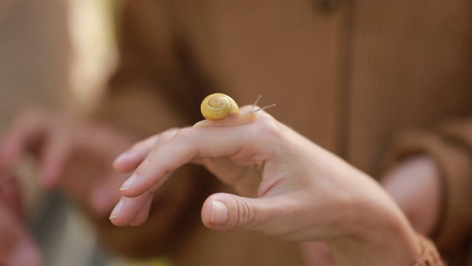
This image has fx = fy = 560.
Query: Is the snail more distant from the camera than 4.9 inches? Reply YES or NO.
Result: YES
Query: Estimate the true distance between the snail shell spiral located at 218,106 and the snail located at 226,111. Use inches.
Result: about 0.2 inches
Query: Range to the snail shell spiral, in inches?
Result: about 11.1 inches
Query: Guess how far the point at 273,142 is from the lens. Use inches.
Result: about 10.7 inches
Query: Range to the point at 191,142, in inches?
Result: about 10.6 inches
